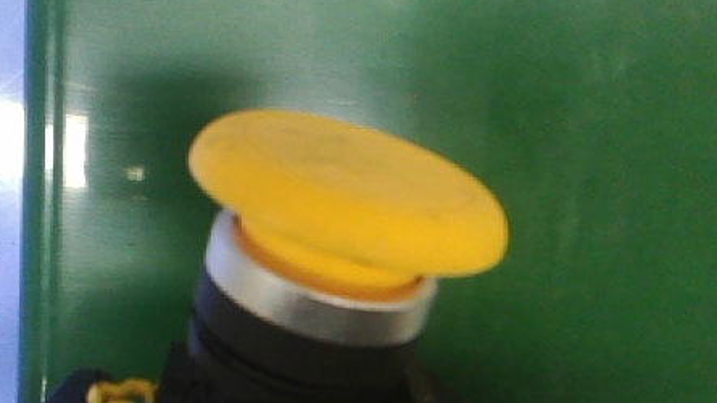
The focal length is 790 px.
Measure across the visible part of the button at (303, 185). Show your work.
True span: about 4.8 cm
Endpoints: (192, 145), (503, 257)
Span in pixels = sqrt((503 - 192)^2 + (257 - 145)^2) = 331 px
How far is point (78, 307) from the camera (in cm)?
17.6
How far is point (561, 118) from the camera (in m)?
0.178
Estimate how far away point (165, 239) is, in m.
0.175
